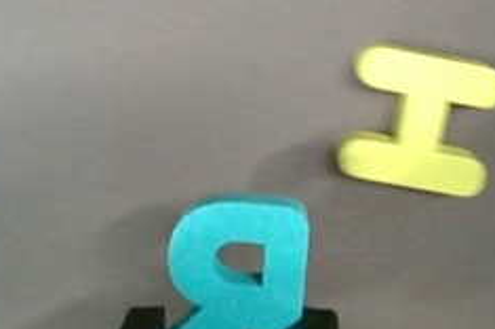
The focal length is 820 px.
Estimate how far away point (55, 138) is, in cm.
18.4
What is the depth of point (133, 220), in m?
0.19
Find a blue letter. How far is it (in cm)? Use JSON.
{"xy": [234, 300], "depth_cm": 14.8}
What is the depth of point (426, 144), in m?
0.18
